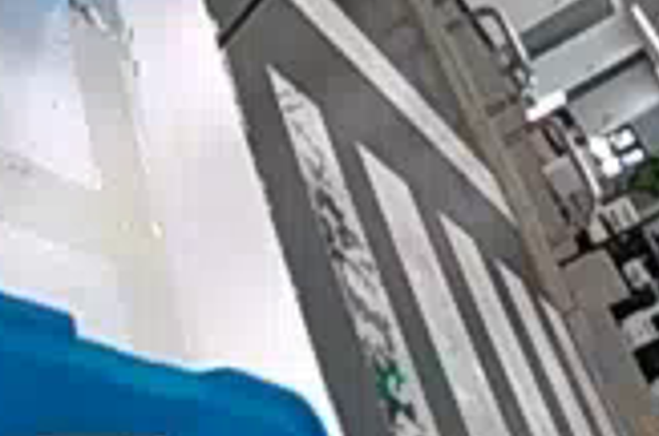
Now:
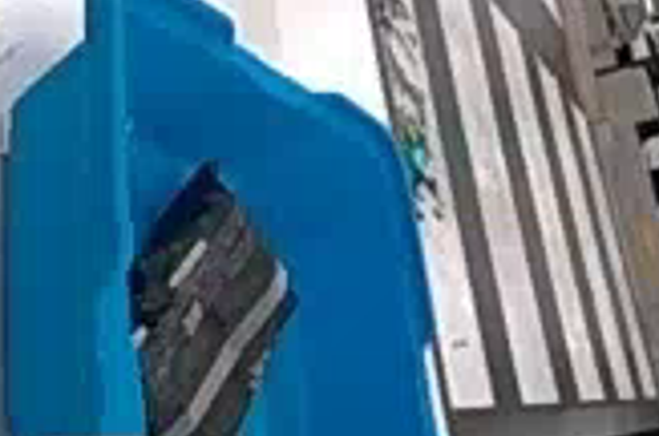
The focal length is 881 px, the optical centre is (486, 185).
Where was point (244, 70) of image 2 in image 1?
[89, 368]
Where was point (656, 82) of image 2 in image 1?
[620, 261]
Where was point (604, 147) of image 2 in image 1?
[581, 336]
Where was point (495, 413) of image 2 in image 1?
out of view
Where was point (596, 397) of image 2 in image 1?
out of view
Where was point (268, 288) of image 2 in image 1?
out of view
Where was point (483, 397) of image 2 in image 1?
out of view
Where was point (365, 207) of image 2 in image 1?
out of view
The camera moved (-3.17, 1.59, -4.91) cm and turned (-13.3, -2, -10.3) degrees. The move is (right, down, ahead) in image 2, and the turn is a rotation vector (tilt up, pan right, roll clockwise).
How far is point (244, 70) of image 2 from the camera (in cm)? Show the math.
Same point in image 1: (89, 368)
Lens distortion: small
Without the rotation = (89, 368) rotated by (13.3, 2, 10.3) degrees = (122, 92)
Disparity in x = 122 − 244 = -122 px
Pixels from centre = 122 − 486 = -364 px
Depth = (focal length × move right − pixels from centre × move ahead) ÷ disparity = (881 × (-3.17) − (-364) × (-4.91)) ÷ (-122) = (-2792.77 − 1787.24) ÷ (-122) = -4580.01 ÷ (-122) = 37.5 cm
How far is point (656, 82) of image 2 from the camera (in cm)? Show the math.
Same point in image 1: (620, 261)
Lens distortion: small
Without the rotation = (620, 261) rotated by (13.3, 2, 10.3) degrees = (655, 82)
Disparity in x = 655 − 656 = -1 px, too small to triangulate
Estimated depth ≈ 753.5 cm
